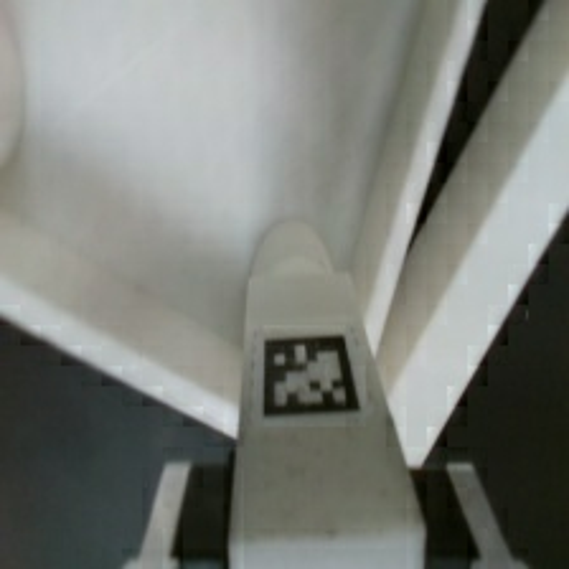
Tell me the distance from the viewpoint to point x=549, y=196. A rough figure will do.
13 centimeters
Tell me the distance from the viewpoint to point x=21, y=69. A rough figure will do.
13 centimeters
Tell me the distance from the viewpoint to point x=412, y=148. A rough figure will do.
12 centimeters
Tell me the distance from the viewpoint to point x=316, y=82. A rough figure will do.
14 centimeters
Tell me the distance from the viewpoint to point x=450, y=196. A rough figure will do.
15 centimeters
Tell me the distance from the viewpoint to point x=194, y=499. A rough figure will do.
7 centimeters
